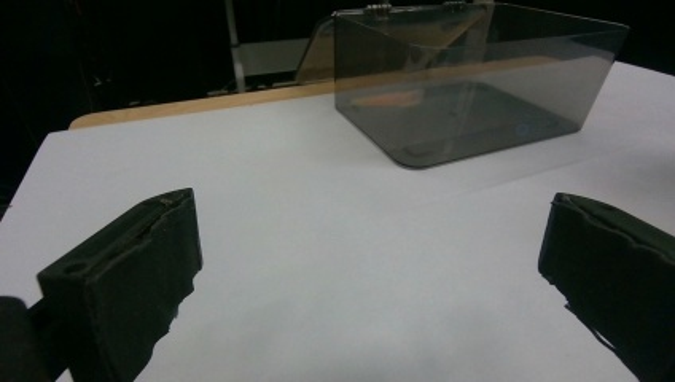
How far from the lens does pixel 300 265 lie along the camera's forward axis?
0.208 m

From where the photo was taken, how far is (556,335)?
172mm

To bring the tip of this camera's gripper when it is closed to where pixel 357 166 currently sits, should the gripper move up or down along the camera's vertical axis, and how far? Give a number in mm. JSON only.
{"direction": "up", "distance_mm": 29}

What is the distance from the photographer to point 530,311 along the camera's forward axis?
0.601 feet

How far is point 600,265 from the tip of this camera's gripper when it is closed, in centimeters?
6.2

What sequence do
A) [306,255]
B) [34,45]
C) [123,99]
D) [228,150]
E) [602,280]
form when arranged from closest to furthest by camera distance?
[602,280], [306,255], [228,150], [34,45], [123,99]

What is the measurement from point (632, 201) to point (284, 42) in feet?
5.419

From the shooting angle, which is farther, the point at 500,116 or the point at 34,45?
the point at 34,45

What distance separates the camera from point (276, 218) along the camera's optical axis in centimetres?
24.1

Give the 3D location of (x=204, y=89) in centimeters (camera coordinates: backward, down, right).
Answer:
(-158.9, -46.9, -61.4)

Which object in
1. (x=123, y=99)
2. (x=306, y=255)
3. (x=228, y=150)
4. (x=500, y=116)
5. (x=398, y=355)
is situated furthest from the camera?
(x=123, y=99)

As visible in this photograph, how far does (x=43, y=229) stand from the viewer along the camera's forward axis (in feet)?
0.758

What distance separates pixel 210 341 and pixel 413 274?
0.114 metres

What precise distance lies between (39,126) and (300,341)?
125.0 cm

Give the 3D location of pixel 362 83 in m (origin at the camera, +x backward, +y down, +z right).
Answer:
(-0.321, -0.100, 0.023)

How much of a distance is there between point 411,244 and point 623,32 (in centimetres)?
27.3

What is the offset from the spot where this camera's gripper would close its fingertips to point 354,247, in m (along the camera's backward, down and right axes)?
(-0.106, 0.028, 0.001)

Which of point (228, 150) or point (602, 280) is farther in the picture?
point (228, 150)

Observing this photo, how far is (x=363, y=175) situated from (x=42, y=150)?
0.298 meters

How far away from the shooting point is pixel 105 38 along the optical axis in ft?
4.760

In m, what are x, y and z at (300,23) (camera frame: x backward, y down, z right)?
(-1.751, -0.857, -0.191)

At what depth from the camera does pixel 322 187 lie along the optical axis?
0.272 m

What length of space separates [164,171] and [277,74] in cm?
157.2

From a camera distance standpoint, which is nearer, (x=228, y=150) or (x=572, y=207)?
(x=572, y=207)

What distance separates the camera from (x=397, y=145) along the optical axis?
11.39 inches

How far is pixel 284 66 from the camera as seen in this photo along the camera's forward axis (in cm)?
173.2

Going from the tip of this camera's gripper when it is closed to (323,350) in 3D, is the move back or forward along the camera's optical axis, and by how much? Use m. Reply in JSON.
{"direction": "forward", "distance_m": 0.051}
